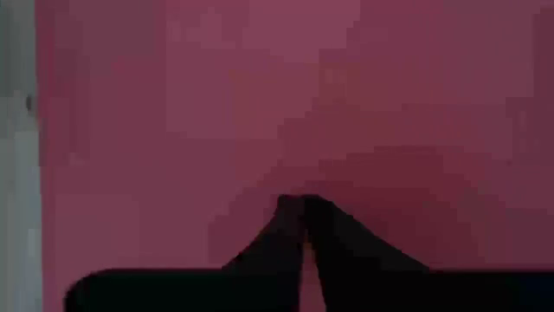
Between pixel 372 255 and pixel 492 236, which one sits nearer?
pixel 372 255

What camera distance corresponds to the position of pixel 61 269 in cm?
12.2

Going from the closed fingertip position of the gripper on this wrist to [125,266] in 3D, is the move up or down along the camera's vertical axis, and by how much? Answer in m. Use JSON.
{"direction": "down", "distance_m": 0.028}

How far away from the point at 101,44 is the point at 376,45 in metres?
0.106

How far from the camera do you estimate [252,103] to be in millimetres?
108

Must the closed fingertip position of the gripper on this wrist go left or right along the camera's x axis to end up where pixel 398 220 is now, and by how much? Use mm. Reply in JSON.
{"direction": "right", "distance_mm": 36}

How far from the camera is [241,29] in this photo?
0.346ft

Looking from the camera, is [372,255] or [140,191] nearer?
[372,255]

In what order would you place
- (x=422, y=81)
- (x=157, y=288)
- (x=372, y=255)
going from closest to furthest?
(x=157, y=288) < (x=372, y=255) < (x=422, y=81)

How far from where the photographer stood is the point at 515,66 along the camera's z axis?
0.319ft

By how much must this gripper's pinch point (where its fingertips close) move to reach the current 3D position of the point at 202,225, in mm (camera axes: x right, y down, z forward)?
(-41, 9, 4)

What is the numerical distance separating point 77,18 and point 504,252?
18.8 cm

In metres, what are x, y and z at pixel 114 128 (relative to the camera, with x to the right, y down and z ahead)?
(-0.066, -0.011, 0.112)

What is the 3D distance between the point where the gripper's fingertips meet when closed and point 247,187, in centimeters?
2.4

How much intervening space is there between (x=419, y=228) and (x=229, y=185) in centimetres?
7.5

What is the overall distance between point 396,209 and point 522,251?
49mm

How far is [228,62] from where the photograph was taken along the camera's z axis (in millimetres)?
107

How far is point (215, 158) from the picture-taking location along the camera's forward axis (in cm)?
11.0

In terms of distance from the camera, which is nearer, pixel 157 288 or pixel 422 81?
pixel 157 288

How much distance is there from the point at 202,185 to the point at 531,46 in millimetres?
129

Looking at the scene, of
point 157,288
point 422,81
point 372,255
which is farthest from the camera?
point 422,81

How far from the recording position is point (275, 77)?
106 millimetres

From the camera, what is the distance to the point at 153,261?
0.117 meters

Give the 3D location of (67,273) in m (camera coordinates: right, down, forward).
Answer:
(-0.093, 0.051, 0.122)

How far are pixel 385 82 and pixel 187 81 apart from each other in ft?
0.246

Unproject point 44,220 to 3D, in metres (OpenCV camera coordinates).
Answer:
(-0.103, 0.028, 0.122)

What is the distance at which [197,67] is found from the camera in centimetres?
10.8
